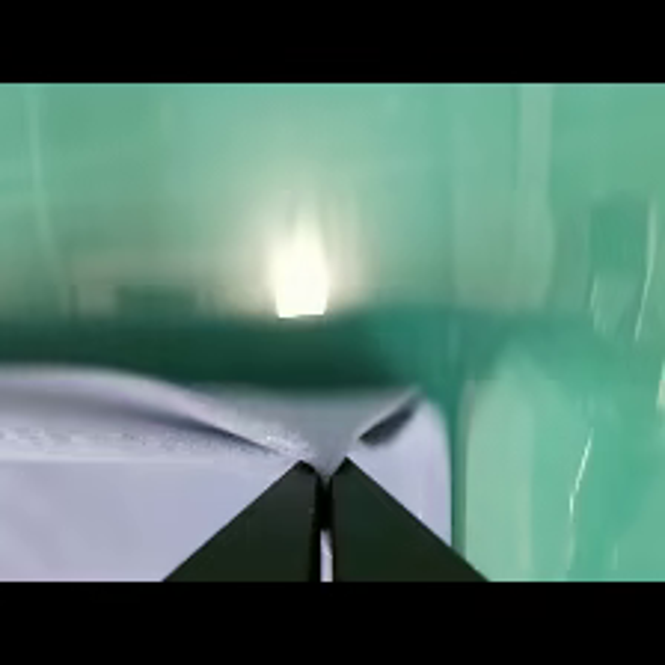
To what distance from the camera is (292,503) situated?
0.134 m

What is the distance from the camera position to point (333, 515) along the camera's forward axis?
0.442ft

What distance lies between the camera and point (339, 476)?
15.0 cm

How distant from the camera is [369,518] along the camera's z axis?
0.421 feet

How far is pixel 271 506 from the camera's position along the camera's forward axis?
133mm

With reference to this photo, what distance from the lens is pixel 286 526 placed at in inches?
4.83

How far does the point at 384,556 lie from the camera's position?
113 millimetres
